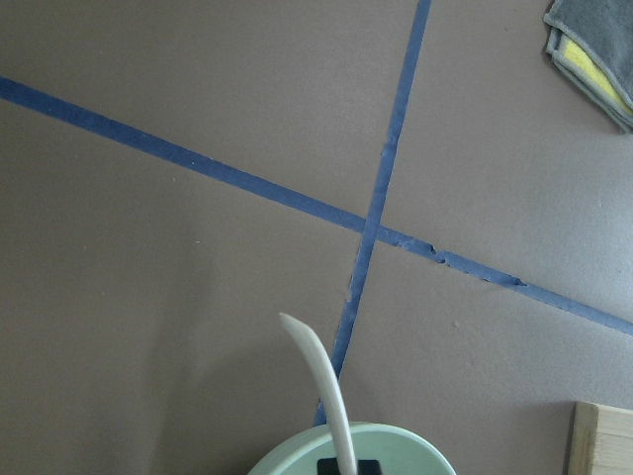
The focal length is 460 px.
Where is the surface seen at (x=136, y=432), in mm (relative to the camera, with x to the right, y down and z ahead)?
(-89, 95, 227)

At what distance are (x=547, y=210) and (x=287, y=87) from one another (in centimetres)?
22.1

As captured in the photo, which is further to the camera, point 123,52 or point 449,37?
point 449,37

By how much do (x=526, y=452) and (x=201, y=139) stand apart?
306mm

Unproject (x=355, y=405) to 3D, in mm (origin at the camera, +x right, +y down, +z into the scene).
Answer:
(23, 99, 276)

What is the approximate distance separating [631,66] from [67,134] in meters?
0.434

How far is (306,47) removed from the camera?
280mm

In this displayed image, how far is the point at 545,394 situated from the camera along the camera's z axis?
1.111ft

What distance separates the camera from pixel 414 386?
11.56 inches

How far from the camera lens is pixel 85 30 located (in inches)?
9.09

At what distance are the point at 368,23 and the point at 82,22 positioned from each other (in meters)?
0.169

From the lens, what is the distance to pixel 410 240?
0.300 m

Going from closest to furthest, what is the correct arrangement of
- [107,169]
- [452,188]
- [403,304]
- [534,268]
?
[107,169], [403,304], [452,188], [534,268]

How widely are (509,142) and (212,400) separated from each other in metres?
0.272

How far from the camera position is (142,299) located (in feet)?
0.763

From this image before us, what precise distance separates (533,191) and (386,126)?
134 millimetres

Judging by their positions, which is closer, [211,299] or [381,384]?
[211,299]

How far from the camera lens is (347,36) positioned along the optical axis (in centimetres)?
29.2

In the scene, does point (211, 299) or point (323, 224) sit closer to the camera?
point (211, 299)

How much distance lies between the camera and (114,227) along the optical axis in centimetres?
23.0

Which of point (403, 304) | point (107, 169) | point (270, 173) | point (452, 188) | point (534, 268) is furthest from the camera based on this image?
point (534, 268)

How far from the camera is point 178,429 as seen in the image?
235 mm

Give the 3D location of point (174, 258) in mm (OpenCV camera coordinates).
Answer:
(-74, 10, 240)
